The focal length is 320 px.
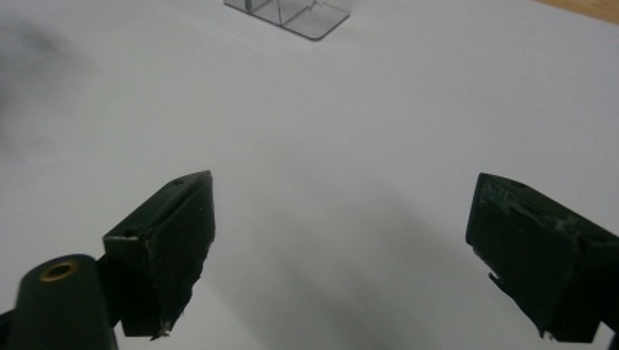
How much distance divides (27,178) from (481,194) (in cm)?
27.2

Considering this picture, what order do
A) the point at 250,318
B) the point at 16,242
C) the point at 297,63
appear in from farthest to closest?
the point at 297,63 → the point at 16,242 → the point at 250,318

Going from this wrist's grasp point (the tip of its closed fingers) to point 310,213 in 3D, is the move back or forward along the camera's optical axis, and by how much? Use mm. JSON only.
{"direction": "forward", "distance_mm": 80}

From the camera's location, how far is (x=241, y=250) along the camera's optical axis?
18.1cm

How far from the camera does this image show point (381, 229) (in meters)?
0.185

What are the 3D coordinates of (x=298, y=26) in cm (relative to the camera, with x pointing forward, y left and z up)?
(29.7, 1.0, 13.9)

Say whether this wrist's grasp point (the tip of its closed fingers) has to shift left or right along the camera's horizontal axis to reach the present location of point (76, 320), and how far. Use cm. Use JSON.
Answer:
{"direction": "left", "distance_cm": 4.7}

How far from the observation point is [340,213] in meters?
0.191

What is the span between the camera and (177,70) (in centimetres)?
27.3

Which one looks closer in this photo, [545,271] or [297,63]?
[545,271]

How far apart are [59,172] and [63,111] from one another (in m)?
0.064

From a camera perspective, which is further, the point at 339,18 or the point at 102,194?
the point at 339,18

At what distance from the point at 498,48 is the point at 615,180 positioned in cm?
13.9

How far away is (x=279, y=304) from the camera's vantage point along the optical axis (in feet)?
0.540

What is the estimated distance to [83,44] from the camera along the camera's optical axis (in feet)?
0.984

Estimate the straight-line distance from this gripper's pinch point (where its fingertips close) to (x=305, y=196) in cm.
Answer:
8.8

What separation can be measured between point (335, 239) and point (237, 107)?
130mm

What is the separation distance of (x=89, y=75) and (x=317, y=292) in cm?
26.8

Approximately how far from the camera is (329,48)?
0.924 feet

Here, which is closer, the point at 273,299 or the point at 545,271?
the point at 545,271

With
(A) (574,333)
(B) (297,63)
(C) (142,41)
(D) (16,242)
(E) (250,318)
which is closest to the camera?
(A) (574,333)

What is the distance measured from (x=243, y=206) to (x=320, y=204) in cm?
4.8

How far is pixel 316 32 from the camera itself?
29.2 cm

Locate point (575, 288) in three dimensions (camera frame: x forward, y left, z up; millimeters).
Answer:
(63, -53, -23)

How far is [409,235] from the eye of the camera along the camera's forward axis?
182mm

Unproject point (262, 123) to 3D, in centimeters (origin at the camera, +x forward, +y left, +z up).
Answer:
(23.5, 3.5, 3.8)

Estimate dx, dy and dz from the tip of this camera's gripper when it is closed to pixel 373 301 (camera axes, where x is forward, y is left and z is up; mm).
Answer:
(51, -24, -59)
